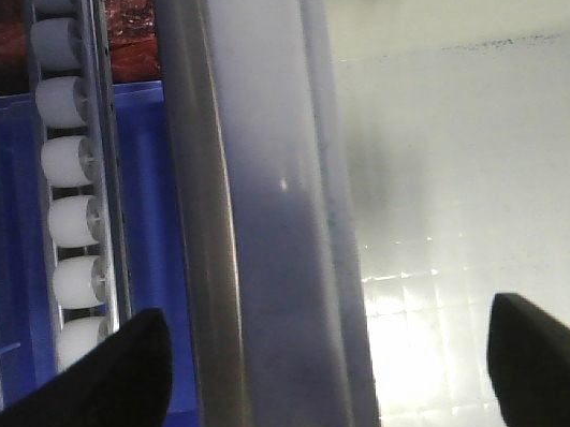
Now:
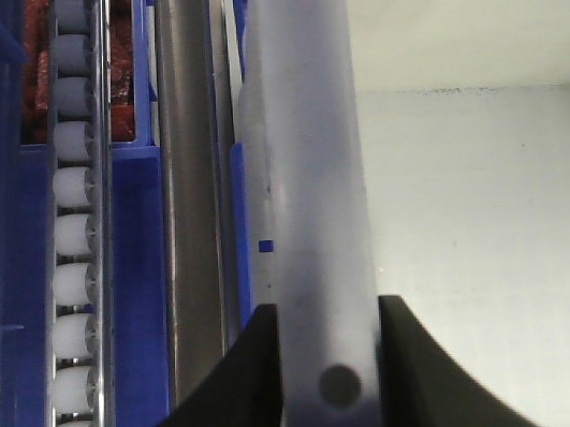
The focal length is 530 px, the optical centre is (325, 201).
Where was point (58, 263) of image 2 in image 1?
[61, 255]
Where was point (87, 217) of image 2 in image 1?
[88, 198]
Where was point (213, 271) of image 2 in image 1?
hidden
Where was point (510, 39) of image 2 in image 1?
out of view
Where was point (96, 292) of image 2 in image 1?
[108, 288]
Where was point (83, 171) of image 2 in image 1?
[77, 140]
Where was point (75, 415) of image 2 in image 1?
out of view
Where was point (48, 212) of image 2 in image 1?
[39, 198]
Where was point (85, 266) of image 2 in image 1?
[91, 259]
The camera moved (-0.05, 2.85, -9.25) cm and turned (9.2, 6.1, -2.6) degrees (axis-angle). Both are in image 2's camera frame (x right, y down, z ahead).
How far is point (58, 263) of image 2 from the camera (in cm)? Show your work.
Same point in image 1: (61, 255)
Lens distortion: small
With the camera's turn undone = (61, 255) rotated by (-9.2, -6.1, 2.6) degrees = (-27, 335)
Shift in x = -27 - 58 = -85 px
Pixels from centre = -27 - 325 = -352 px
Depth = (focal length * move right - pixels from centre * move ahead) / shift = (530 * (-0.05) - (-352) * (-9.25)) / (-85) = (-26.5 - 3256) / (-85) = -3282.5 / (-85) = 38.6 cm
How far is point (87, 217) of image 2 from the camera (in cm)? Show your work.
Same point in image 1: (88, 198)
Lens distortion: small
With the camera's turn undone = (88, 198) rotated by (-9.2, -6.1, 2.6) degrees = (12, 273)
Shift in x = 12 - 87 = -75 px
Pixels from centre = 12 - 325 = -313 px
Depth = (focal length * move right - pixels from centre * move ahead) / shift = (530 * (-0.05) - (-313) * (-9.25)) / (-75) = (-26.5 - 2895.25) / (-75) = -2921.75 / (-75) = 39.0 cm
